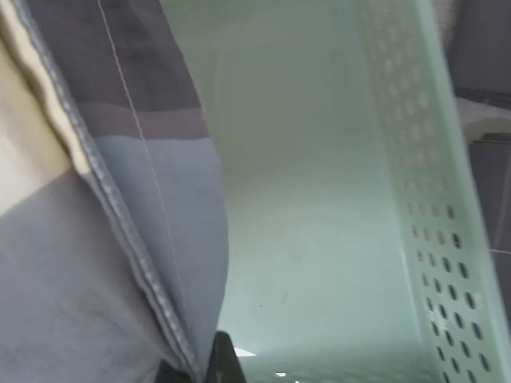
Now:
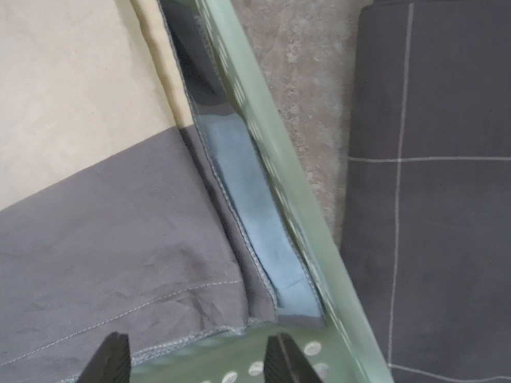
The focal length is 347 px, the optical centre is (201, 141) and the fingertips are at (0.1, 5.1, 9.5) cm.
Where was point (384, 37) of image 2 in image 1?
[489, 164]
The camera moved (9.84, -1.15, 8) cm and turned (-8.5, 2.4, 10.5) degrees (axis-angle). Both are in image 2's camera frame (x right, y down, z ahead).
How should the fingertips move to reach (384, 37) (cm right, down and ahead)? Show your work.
Match in image 1: (489, 164)
Lens distortion: small
Corrected for the turn = (489, 164) rotated by (8.5, -2.4, -10.5) degrees = (463, 62)
Parallax in x = 463 - 384 = 79 px
Pixels from centre = 463 - 201 = 262 px
Depth = (focal length * move right - pixels from centre * move ahead) / parallax = (347 * 9.84 - 262 * 8) / 79 = (3414.48 - 2096) / 79 = 1318.48 / 79 = 16.7 cm
Right of the camera ~ 8.9 cm
Down from the camera ~ -4.7 cm
Offset = (right, down, depth) - fingertips = (8.9, -4.7, 16.7) - (0.1, 5.1, 9.5) = (8.8, -9.8, 7.2) cm
Would the fingertips close on that exact spot? no
